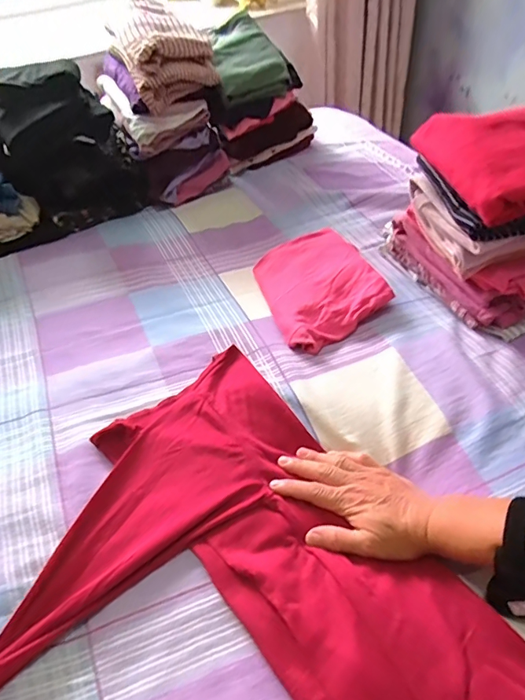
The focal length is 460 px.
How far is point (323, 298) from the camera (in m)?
0.697
